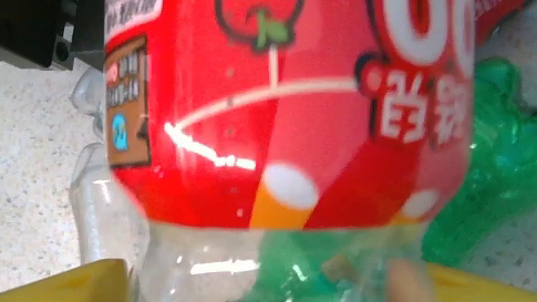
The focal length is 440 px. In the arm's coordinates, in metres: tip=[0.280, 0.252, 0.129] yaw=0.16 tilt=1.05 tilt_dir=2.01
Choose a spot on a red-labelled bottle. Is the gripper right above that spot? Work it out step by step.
Red-labelled bottle: at (285, 40)
Spot straight below the gripper: (259, 282)
Error right in the image ≈ 0.026 m
Error up in the image ≈ 0.023 m
Image right, in the arm's axes = (cos(yaw), sin(yaw)) = (cos(0.16), sin(0.16)) = (0.987, 0.159)
Image up, in the arm's axes = (-sin(yaw), cos(yaw)) = (-0.159, 0.987)
Move = error right * image right + error up * image up = 0.026 * (0.987, 0.159) + 0.023 * (-0.159, 0.987) = (0.022, 0.027) m
Target = tip + move = (0.280, 0.252) + (0.022, 0.027) = (0.302, 0.279) m
Length of the move = sqrt(0.022^2 + 0.027^2) = 0.035 m
Lined up (within 0.02 m)? 0.035 >= 0.02, so no
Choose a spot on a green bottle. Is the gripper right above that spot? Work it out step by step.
Green bottle: at (501, 162)
Spot straight below the gripper: (259, 282)
Error right in the image ≈ 0.058 m
Error up in the image ≈ 0.044 m
Image right, in the arm's axes = (cos(yaw), sin(yaw)) = (cos(0.16), sin(0.16)) = (0.987, 0.159)
Image up, in the arm's axes = (-sin(yaw), cos(yaw)) = (-0.159, 0.987)
Move = error right * image right + error up * image up = 0.058 * (0.987, 0.159) + 0.044 * (-0.159, 0.987) = (0.050, 0.053) m
Target = tip + move = (0.280, 0.252) + (0.050, 0.053) = (0.330, 0.305) m
Length of the move = sqrt(0.050^2 + 0.053^2) = 0.073 m
Lined up (within 0.02 m)? 0.073 >= 0.02, so no
